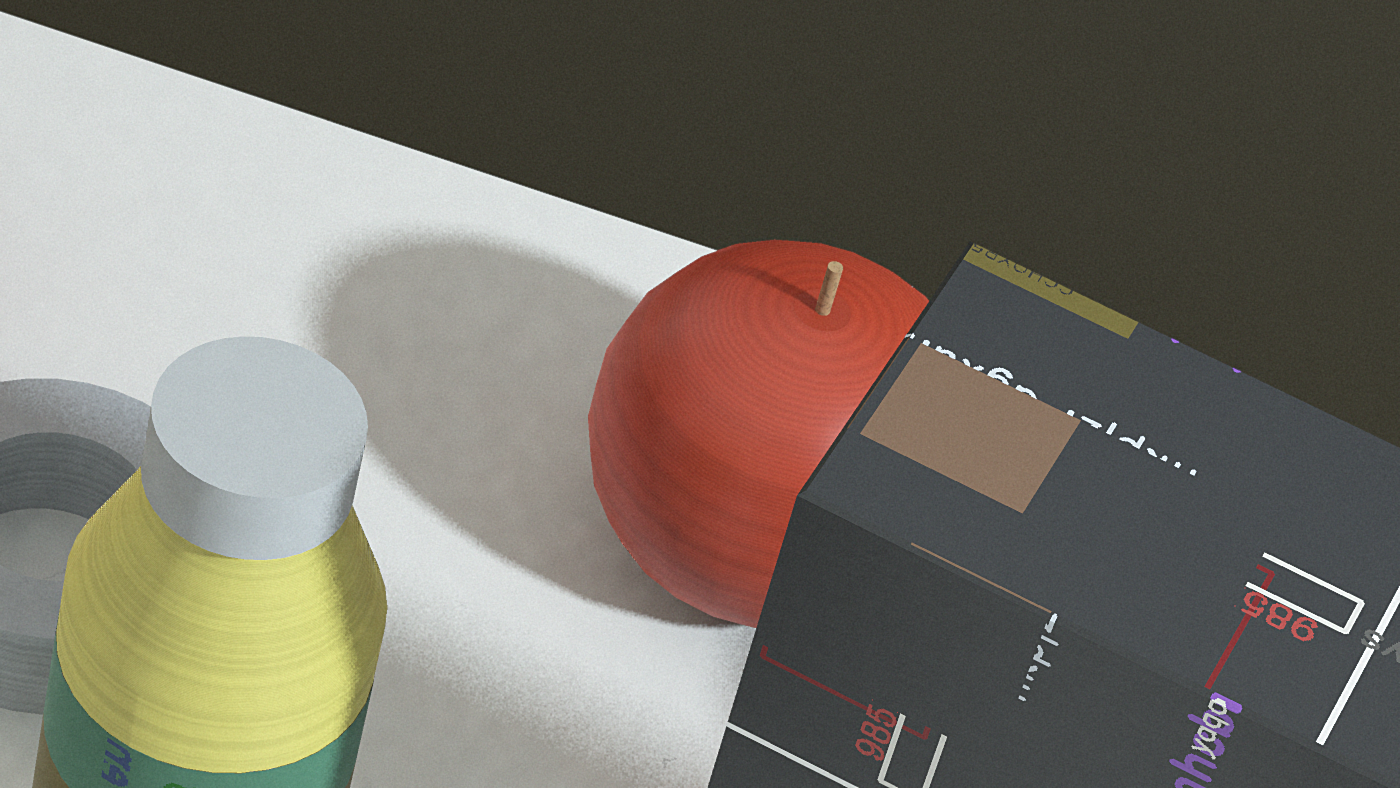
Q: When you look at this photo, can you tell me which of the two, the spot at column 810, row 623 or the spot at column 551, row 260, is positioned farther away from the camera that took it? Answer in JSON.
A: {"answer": "spot at column 551, row 260"}
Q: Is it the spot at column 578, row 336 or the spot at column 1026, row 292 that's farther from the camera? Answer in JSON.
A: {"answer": "spot at column 578, row 336"}
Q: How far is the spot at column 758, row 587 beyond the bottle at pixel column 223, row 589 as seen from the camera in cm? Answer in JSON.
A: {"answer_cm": 12.2}
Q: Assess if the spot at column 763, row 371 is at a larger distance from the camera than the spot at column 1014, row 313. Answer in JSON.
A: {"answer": true}
